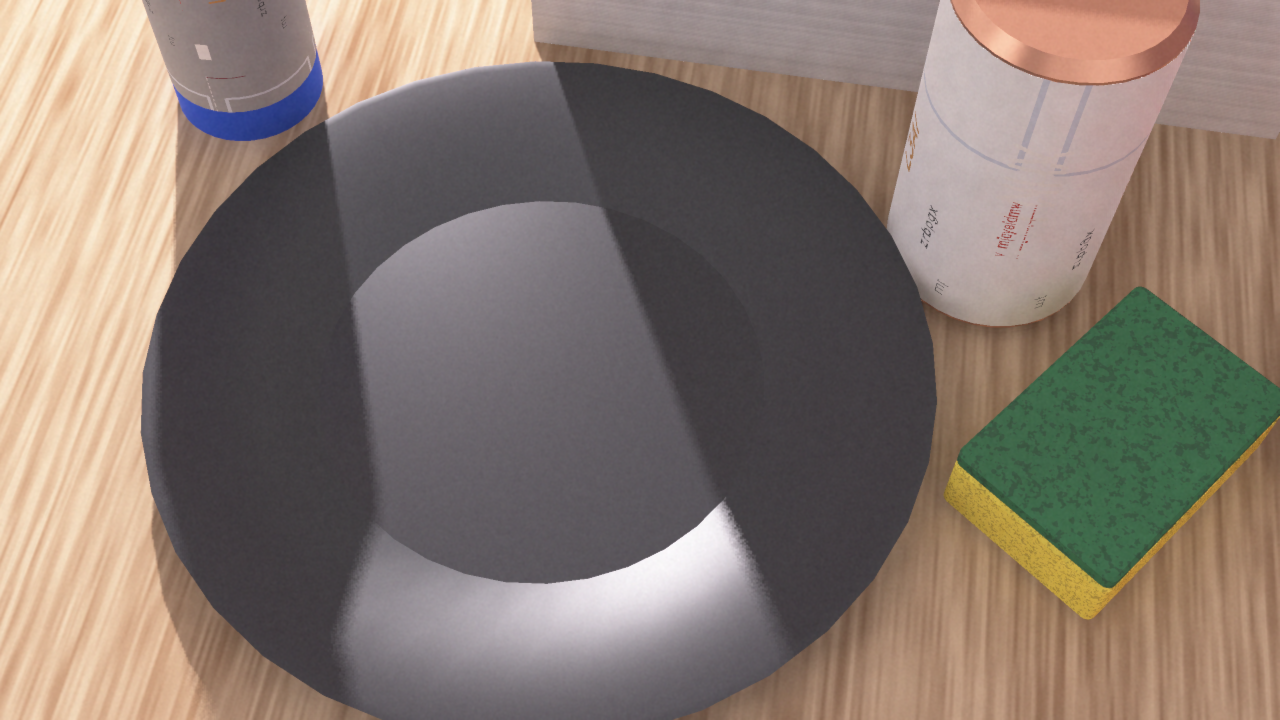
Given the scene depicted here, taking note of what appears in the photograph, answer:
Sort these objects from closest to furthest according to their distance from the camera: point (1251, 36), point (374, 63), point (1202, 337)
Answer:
point (1202, 337)
point (1251, 36)
point (374, 63)

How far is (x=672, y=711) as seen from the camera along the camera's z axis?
0.41m

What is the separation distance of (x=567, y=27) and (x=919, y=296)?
0.533ft

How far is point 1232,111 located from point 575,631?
0.945 feet

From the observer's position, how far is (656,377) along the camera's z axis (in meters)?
0.48

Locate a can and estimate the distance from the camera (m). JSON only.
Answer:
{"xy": [1028, 146], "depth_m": 0.420}

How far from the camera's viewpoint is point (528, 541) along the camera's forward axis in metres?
0.45

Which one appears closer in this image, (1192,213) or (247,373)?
(247,373)

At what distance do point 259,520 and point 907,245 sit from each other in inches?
8.36

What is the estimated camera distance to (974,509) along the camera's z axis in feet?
1.49

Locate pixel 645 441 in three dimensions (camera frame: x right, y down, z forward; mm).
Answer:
(2, 24, 471)

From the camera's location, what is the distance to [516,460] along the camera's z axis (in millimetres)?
467

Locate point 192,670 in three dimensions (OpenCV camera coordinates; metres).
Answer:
(-0.124, 0.086, 0.436)

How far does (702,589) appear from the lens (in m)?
0.44

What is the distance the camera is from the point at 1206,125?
54.0 centimetres

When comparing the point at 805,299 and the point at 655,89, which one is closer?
the point at 805,299

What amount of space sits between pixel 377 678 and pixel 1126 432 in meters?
0.22

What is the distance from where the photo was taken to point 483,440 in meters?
0.47
